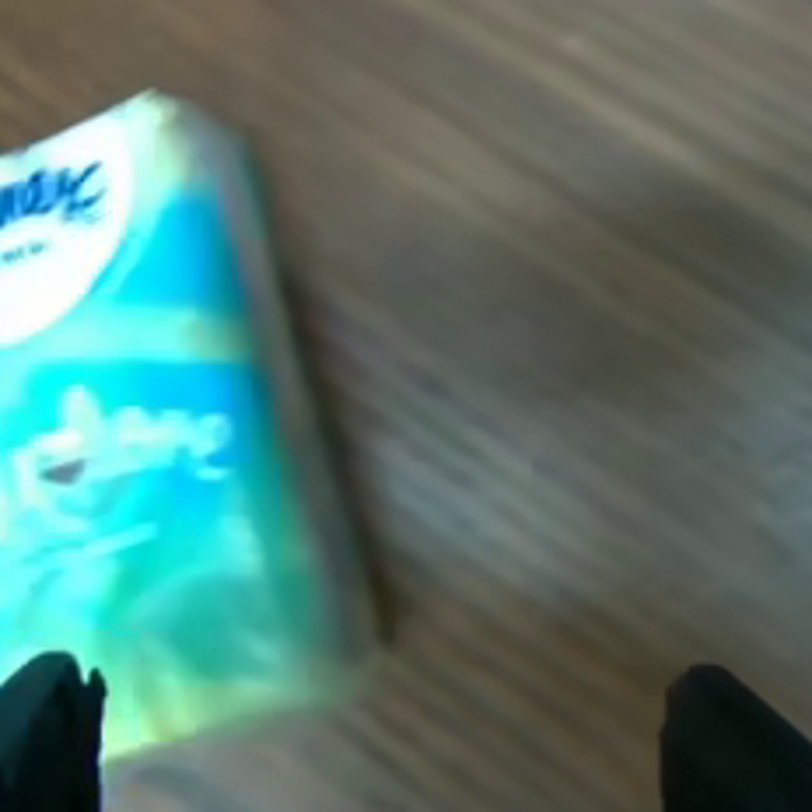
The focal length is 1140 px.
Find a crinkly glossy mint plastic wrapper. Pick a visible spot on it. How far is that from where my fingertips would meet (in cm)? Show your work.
Where the fingertips would meet: at (407, 718), depth ≈ 9.5 cm
Crinkly glossy mint plastic wrapper: at (120, 523), depth ≈ 13.0 cm
Forward = object depth − fingertip depth = 13.0 − 9.5 = 3.5 cm
Right of the fingertips ≈ -3.3 cm
Down from the fingertips ≈ -0.9 cm
Straight-line distance = √(forward² + right² + down²) = √(3.5² + (-3.3)² + (-0.9)²) = 4.9 cm
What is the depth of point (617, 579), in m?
0.143
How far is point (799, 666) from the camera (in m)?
0.139
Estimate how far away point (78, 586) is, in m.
0.130
